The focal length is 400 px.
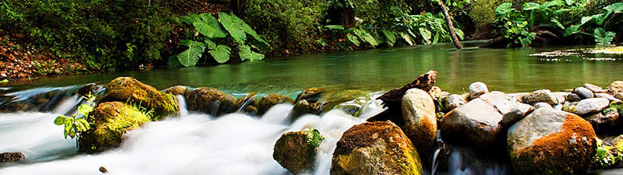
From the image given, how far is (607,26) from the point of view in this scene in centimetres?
1113

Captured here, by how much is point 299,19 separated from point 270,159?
363 inches

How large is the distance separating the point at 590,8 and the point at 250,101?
12440 millimetres

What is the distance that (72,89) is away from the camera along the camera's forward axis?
545 centimetres

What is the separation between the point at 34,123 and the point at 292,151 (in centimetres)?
330

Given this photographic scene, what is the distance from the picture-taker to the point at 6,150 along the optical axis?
12.1ft

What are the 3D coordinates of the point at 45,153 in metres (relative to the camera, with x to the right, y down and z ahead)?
(-2.35, 0.59, 3.53)

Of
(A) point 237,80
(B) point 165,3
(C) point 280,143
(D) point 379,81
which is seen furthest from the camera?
(B) point 165,3

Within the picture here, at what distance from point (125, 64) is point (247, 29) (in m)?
3.17

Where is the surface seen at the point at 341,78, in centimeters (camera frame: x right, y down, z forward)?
(41, -13, 550)

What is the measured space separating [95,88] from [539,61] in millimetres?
6608

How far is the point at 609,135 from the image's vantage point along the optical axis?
2.46m

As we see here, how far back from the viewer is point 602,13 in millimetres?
11500

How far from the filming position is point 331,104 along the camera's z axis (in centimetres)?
348

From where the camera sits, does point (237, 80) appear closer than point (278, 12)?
Yes

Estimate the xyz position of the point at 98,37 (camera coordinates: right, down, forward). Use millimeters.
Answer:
(-4809, -1131, 9008)

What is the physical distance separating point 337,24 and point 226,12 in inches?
180

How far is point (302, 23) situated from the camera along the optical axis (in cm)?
1224

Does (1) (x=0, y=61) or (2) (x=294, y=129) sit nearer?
(2) (x=294, y=129)

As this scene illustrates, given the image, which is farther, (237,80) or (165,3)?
(165,3)

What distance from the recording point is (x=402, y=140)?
231 cm

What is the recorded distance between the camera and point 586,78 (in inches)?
161

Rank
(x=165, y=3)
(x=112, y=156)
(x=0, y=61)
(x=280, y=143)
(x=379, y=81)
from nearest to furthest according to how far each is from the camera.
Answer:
1. (x=280, y=143)
2. (x=112, y=156)
3. (x=379, y=81)
4. (x=0, y=61)
5. (x=165, y=3)
